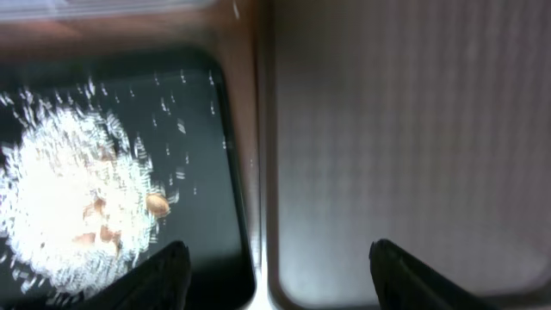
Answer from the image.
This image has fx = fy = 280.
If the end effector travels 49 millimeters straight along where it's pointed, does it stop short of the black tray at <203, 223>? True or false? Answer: True.
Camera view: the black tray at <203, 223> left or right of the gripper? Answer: Left.
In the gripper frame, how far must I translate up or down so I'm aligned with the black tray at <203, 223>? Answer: Down: 75 millimeters.
